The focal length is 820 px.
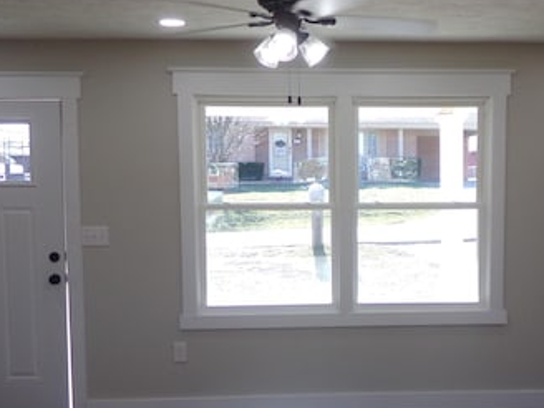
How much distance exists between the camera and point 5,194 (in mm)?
5298

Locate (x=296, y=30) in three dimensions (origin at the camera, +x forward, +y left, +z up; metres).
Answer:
(3.47, -0.11, 0.72)

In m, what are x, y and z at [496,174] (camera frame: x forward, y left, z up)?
(5.14, -1.44, 0.19)

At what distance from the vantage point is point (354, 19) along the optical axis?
3.75 meters

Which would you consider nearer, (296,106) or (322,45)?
(322,45)

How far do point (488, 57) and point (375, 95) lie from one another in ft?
2.49

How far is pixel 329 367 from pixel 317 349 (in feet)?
0.47

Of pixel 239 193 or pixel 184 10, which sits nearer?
pixel 184 10

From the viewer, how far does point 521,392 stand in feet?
16.9

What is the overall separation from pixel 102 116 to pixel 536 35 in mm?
2689

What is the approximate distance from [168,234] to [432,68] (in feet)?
6.45

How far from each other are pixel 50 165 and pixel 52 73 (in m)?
0.55

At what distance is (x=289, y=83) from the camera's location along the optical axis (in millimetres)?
5215

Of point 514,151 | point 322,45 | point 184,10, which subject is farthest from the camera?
point 514,151

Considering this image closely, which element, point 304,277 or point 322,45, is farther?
point 304,277

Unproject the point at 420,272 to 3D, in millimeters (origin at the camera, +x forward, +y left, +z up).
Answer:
(5316, -981, -453)

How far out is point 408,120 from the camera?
17.4ft

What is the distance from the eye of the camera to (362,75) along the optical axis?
5.19m

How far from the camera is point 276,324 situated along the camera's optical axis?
17.1ft

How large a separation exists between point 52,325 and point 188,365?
0.89m

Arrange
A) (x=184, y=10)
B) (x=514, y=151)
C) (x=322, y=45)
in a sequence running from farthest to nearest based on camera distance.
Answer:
(x=514, y=151), (x=184, y=10), (x=322, y=45)

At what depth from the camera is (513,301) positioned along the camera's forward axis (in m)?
5.17

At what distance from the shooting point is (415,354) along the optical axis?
5.19 metres
